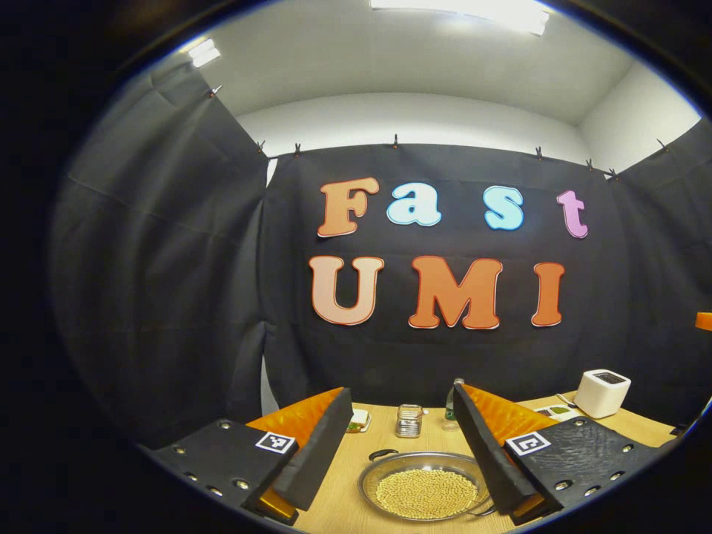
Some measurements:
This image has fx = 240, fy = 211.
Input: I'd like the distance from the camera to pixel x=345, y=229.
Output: 41.4 inches
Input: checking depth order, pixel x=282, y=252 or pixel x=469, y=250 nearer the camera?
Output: Pixel x=469, y=250
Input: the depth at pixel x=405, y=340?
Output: 34.6 inches
